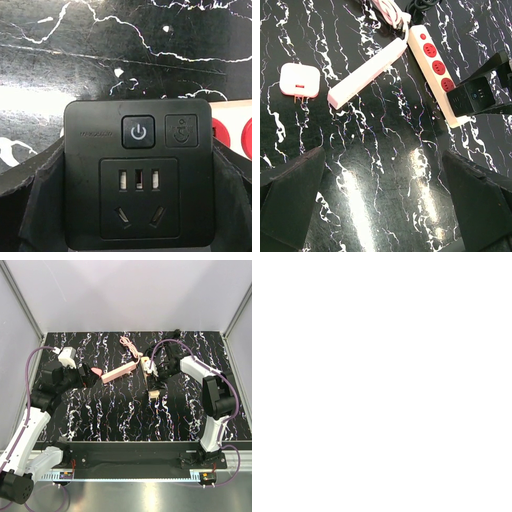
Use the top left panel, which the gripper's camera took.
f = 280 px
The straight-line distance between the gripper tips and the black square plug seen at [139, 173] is 1.8 inches.
